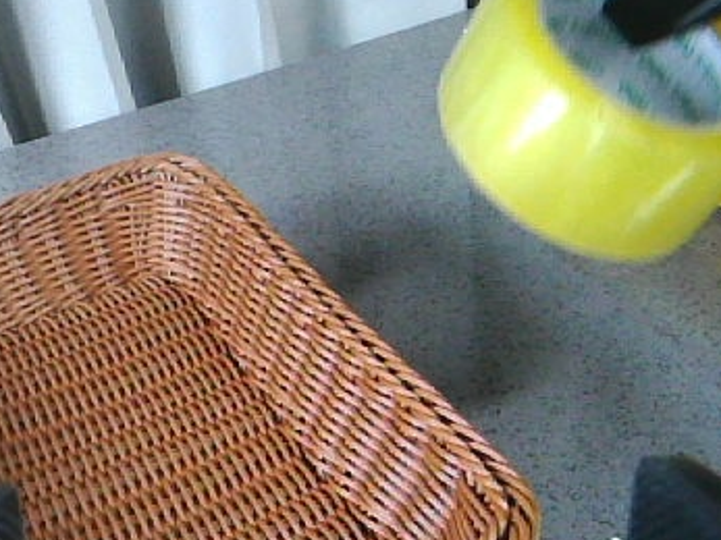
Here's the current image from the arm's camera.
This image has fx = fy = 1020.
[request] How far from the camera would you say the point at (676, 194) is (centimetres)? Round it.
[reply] 32 cm.
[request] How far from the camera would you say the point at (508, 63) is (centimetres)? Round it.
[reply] 31 cm.
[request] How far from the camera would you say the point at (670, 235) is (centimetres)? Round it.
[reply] 34 cm.
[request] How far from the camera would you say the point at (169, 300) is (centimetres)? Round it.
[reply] 52 cm.
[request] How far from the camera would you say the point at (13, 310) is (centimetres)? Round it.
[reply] 52 cm.
